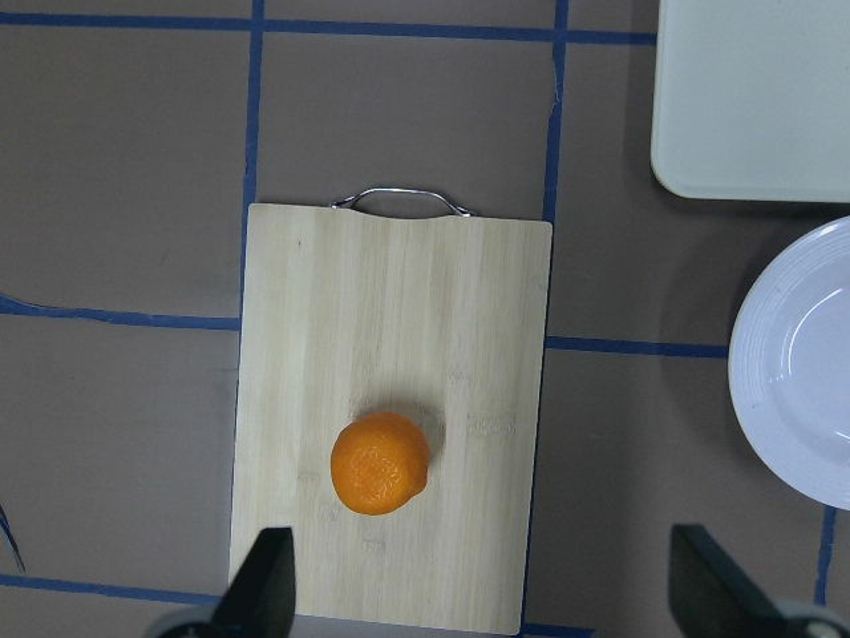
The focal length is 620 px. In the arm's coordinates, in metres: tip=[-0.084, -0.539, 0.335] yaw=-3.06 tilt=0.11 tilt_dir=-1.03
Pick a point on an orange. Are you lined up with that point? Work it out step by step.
Orange: at (379, 455)
Going straight down, the gripper lands at: (468, 386)
Error right in the picture: about -0.062 m
Error up in the picture: about -0.038 m
Picture right, in the arm's axes = (cos(yaw), sin(yaw)) = (cos(-3.06), sin(-3.06)) = (-0.997, -0.082)
Picture up, in the arm's axes = (-sin(yaw), cos(yaw)) = (0.082, -0.997)
Move = error right * picture right + error up * picture up = -0.062 * (-0.997, -0.082) + (-0.038) * (0.082, -0.997) = (0.059, 0.043) m
Target = tip + move = (-0.084, -0.539) + (0.059, 0.043) = (-0.025, -0.496) m
Length of the move = sqrt(0.059^2 + 0.043^2) = 0.073 m
Lined up (within 0.02 m)? 0.073 >= 0.02, so no
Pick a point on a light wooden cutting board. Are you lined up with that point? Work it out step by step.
Light wooden cutting board: at (415, 318)
Going straight down, the gripper lands at: (468, 386)
Error right in the picture: about -0.042 m
Error up in the picture: about 0.056 m
Picture right, in the arm's axes = (cos(yaw), sin(yaw)) = (cos(-3.06), sin(-3.06)) = (-0.997, -0.082)
Picture up, in the arm's axes = (-sin(yaw), cos(yaw)) = (0.082, -0.997)
Move = error right * picture right + error up * picture up = -0.042 * (-0.997, -0.082) + 0.056 * (0.082, -0.997) = (0.046, -0.052) m
Target = tip + move = (-0.084, -0.539) + (0.046, -0.052) = (-0.038, -0.591) m
Length of the move = sqrt(0.046^2 + (-0.052)^2) = 0.069 m
Lined up (within 0.02 m)? 0.069 >= 0.02, so no
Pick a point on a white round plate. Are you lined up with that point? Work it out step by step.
White round plate: at (789, 351)
Going straight down, the gripper lands at: (468, 386)
Error right in the picture: about 0.246 m
Error up in the picture: about 0.025 m
Picture right, in the arm's axes = (cos(yaw), sin(yaw)) = (cos(-3.06), sin(-3.06)) = (-0.997, -0.082)
Picture up, in the arm's axes = (-sin(yaw), cos(yaw)) = (0.082, -0.997)
Move = error right * picture right + error up * picture up = 0.246 * (-0.997, -0.082) + 0.025 * (0.082, -0.997) = (-0.243, -0.045) m
Target = tip + move = (-0.084, -0.539) + (-0.243, -0.045) = (-0.327, -0.584) m
Length of the move = sqrt((-0.243)^2 + (-0.045)^2) = 0.247 m
Lined up (within 0.02 m)? 0.247 >= 0.02, so no
